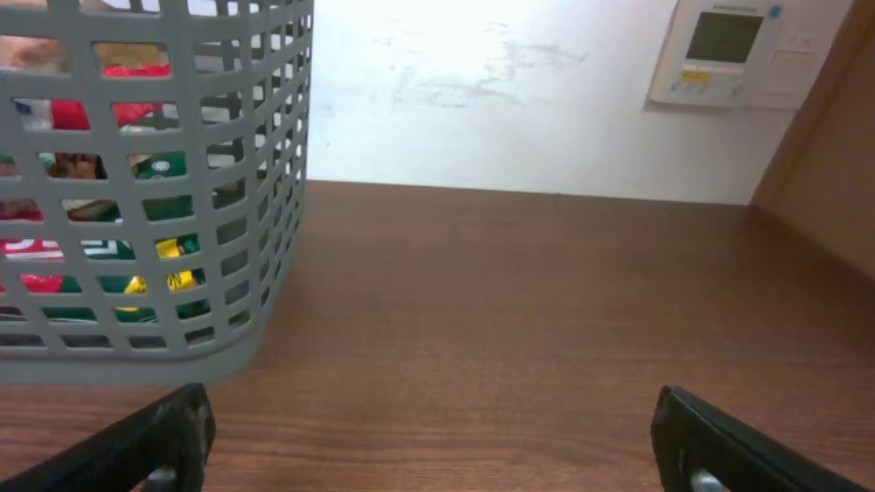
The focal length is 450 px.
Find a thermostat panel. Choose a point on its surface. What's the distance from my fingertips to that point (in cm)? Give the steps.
Where the fingertips would meet: pixel (432, 407), depth ≈ 9.5 cm
Thermostat panel: pixel (725, 52), depth ≈ 54.9 cm
Forward = object depth - fingertip depth = 54.9 - 9.5 = 45.4 cm
Right of the fingertips ≈ 36.5 cm
Down from the fingertips ≈ -27.5 cm
Straight-line distance = sqrt(forward^2 + right^2 + down^2) = sqrt(45.4^2 + 36.5^2 + (-27.5)^2) = 64.4 cm
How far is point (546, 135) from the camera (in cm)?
60.5
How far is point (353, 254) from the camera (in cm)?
45.9
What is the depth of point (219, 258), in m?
0.238
